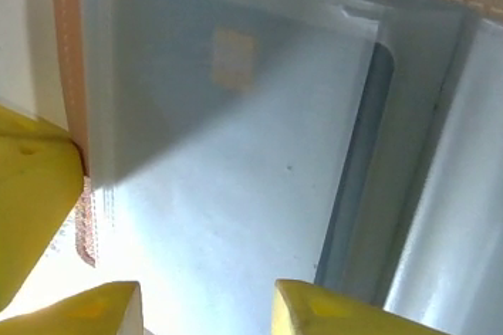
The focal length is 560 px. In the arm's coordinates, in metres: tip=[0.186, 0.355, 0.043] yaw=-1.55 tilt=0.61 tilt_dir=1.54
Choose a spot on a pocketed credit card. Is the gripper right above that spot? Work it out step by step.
Pocketed credit card: pixel (225, 145)
Spot straight below the gripper: (271, 241)
Error right in the image ≈ -0.011 m
Error up in the image ≈ 0.018 m
Image right, in the arm's axes = (cos(yaw), sin(yaw)) = (cos(-1.55), sin(-1.55)) = (0.021, -1.000)
Image up, in the arm's axes = (-sin(yaw), cos(yaw)) = (1.000, 0.021)
Move = error right × image right + error up × image up = -0.011 × (0.021, -1.000) + 0.018 × (1.000, 0.021) = (0.018, 0.011) m
New position = tip + move = (0.186, 0.355) + (0.018, 0.011) = (0.204, 0.366) m
Distance to move = √(0.018² + 0.011²) = 0.021 m
Lined up (within 0.02 m)? 0.021 ≥ 0.02, so no
